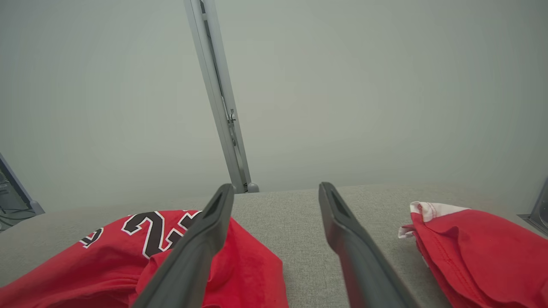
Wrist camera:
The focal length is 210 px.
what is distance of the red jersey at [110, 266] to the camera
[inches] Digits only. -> 8.3
